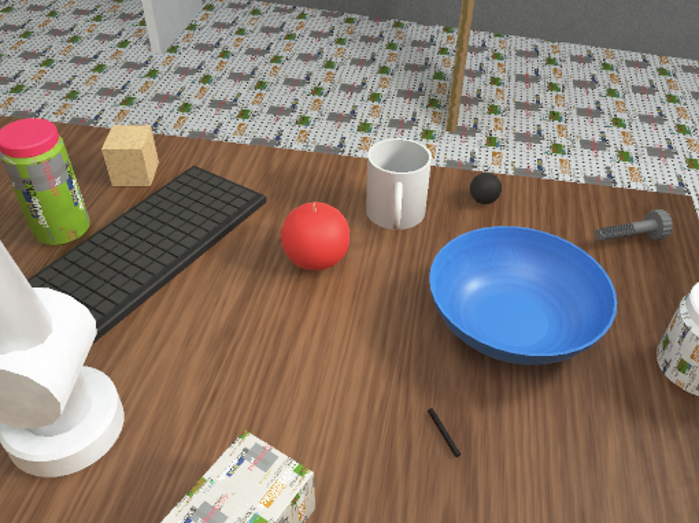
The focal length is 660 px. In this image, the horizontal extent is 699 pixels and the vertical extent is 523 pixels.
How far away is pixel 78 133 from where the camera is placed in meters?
1.026

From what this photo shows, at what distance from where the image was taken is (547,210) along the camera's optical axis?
2.947ft

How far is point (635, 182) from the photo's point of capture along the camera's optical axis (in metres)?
2.516

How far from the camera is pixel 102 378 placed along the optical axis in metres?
0.638

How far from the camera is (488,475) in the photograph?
604 millimetres

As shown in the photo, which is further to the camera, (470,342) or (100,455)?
(470,342)

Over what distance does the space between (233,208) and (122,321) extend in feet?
0.692

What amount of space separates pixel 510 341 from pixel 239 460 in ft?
1.080

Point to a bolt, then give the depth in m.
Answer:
(651, 226), 0.837 m

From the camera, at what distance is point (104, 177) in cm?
94.2

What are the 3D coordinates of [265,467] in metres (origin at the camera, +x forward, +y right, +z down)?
(0.538, -0.069, 0.169)

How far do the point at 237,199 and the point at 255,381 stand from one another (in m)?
0.292

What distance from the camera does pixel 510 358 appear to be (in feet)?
2.118

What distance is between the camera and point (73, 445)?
58.3 cm

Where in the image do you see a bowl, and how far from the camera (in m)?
[522,295], 0.771 m

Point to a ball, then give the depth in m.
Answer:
[485,188], 0.876 m

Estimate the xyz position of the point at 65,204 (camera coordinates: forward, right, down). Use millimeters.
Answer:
(799, -342, -68)

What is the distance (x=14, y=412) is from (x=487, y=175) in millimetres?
618

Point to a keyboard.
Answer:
[148, 245]
